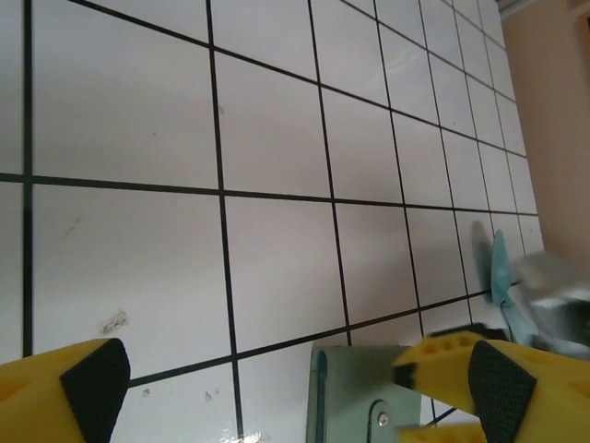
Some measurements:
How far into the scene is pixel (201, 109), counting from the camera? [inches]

~9.0 inches

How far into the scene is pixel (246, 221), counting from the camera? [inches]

~9.3 inches

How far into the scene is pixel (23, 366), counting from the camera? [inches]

~2.9 inches

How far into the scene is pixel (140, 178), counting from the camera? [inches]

~7.8 inches

